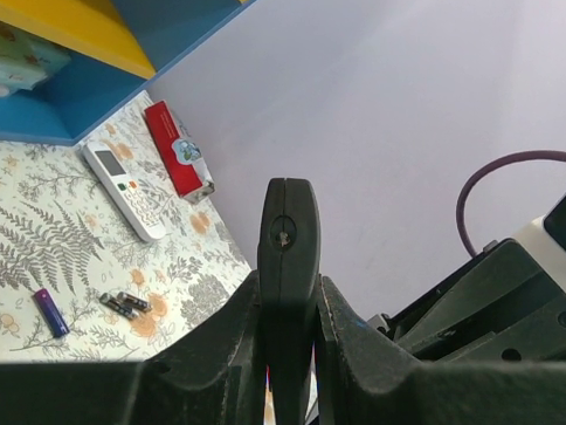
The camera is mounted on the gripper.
For the spot at pixel (408, 64) and the spot at pixel (6, 330), whose distance to the camera is larger?
the spot at pixel (408, 64)
For the spot at pixel (423, 228) and the spot at pixel (53, 194), whose distance to the camera is larger?
the spot at pixel (423, 228)
For the spot at pixel (214, 2) and the spot at pixel (535, 40), whose distance to the camera is larger?
the spot at pixel (535, 40)
How far away does the spot at pixel (317, 134) sit from the point where this was shot? A rough figure will do. Say it as you would aloud.
eighty-six centimetres
The spot at pixel (317, 134) from the spot at pixel (6, 330), distance? A rough figure will do. Say it as you would aloud.
sixty-three centimetres
what's the real distance the spot at pixel (214, 2) to the spot at pixel (423, 228)
A rough figure will do. Say it as you would aloud.
fifty-two centimetres
Quick check: how far is the spot at pixel (53, 194) from the spot at pixel (535, 40)? A rough figure will do. Say it as you would aloud.
seventy-six centimetres
